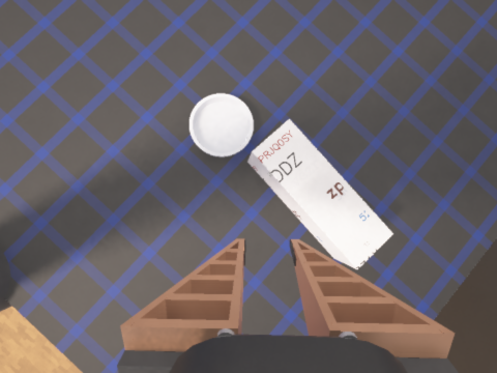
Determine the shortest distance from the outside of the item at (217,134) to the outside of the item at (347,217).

~1.3 centimeters

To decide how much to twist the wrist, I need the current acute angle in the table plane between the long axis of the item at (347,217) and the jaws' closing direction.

~48°

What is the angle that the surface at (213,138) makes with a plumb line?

~90°

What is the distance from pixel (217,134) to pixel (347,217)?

~16.1 centimeters

